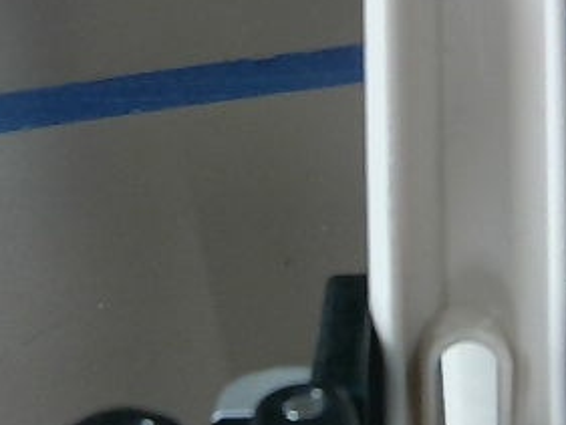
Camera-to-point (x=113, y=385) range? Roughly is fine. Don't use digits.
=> twenty-five centimetres
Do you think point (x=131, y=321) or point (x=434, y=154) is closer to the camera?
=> point (x=434, y=154)
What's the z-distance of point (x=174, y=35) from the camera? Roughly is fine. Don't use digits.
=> twenty-two centimetres
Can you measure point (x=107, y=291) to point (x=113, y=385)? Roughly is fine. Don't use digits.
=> three centimetres
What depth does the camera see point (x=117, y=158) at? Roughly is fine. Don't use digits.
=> twenty-three centimetres
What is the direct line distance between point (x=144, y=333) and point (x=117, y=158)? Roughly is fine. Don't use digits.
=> five centimetres
